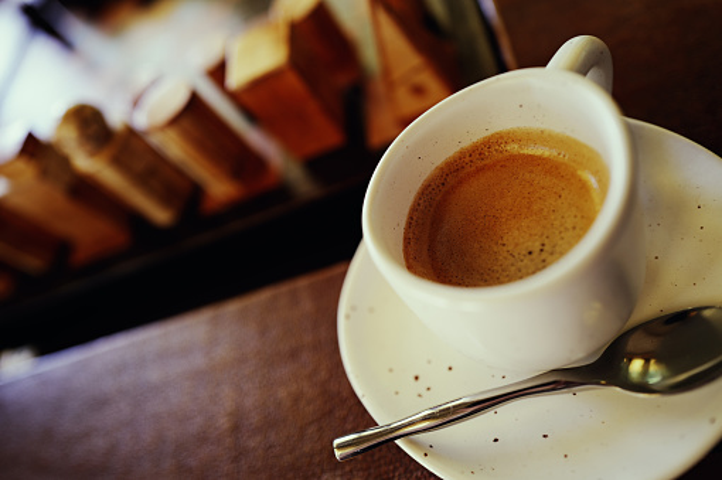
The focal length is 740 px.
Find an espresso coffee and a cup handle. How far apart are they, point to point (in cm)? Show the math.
Espresso coffee: pixel (504, 207), depth ≈ 19.4 cm
Cup handle: pixel (585, 60), depth ≈ 16.8 cm
Offset across the image ≈ 3.5 cm
Depth offset = 19.4 - 16.8 = 2.6 cm
Distance = sqrt(offset across the image^2 + depth offset^2) = sqrt(3.5^2 + 2.6^2) = 4.4 cm
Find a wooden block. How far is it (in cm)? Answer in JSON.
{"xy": [201, 145], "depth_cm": 31.4}
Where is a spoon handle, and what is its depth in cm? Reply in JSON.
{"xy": [448, 414], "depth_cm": 17.0}
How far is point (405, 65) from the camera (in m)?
0.279
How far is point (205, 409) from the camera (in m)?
0.236
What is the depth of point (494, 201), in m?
0.198
